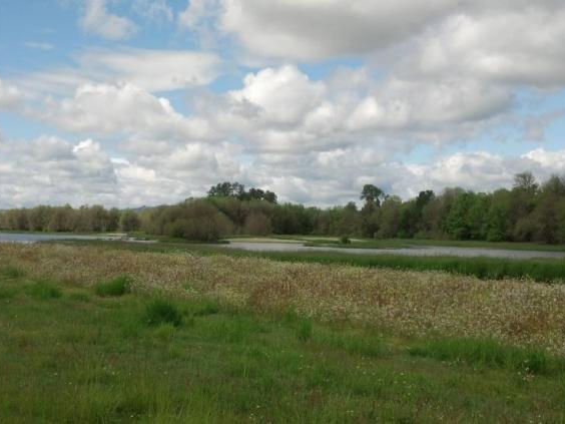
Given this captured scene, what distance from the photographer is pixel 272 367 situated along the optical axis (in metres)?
9.21

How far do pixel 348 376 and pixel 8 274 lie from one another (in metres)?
20.7

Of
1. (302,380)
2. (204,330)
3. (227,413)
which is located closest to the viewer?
(227,413)

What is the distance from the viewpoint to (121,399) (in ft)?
21.7

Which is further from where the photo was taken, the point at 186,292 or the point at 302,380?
the point at 186,292

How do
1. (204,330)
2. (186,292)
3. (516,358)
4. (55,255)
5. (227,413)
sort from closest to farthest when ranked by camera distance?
(227,413) < (516,358) < (204,330) < (186,292) < (55,255)

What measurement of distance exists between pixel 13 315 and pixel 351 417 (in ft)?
32.3

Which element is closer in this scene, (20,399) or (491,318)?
(20,399)

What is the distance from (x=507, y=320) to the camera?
14.4 metres

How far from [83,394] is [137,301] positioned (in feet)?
34.3

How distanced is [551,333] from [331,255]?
42396mm

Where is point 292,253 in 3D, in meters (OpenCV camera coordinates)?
(0.90, 3.98, 56.10)

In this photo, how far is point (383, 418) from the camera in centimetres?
672

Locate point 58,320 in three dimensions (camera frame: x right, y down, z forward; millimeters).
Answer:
(-5108, 2471, 12993)

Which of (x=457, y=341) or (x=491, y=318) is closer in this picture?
(x=457, y=341)

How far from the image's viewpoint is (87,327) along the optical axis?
39.7ft

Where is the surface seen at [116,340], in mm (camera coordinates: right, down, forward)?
(-3157, 2443, 10892)

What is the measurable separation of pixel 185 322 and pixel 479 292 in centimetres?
1250

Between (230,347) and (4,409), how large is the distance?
5068 millimetres

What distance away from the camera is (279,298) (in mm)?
18171

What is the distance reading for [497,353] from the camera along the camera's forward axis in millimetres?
10877

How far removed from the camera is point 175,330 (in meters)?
12.4

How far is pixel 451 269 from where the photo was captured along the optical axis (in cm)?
4215
